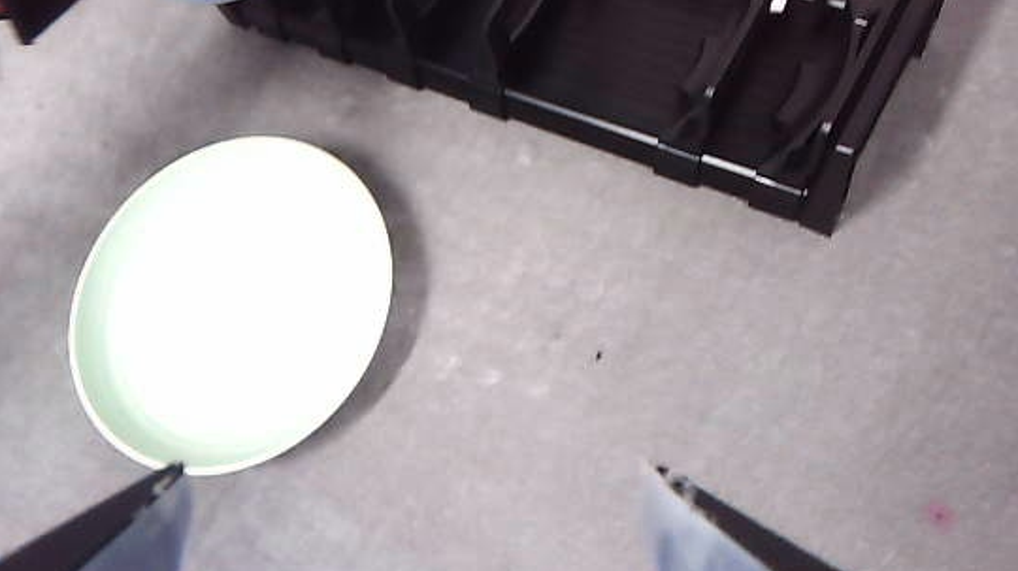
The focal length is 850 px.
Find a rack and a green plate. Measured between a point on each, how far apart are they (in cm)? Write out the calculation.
Rack: at (624, 32), depth ~ 46.9 cm
Green plate: at (232, 302), depth ~ 50.0 cm
Offset across the image ~ 26.8 cm
Depth offset = 50.0 - 46.9 = 3.1 cm
Straight-line distance = sqrt(offset across the image**2 + depth offset**2) = sqrt(26.8**2 + 3.1**2) = 27.0 cm
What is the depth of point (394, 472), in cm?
43.6
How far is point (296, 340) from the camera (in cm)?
47.9
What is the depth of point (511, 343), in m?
0.439
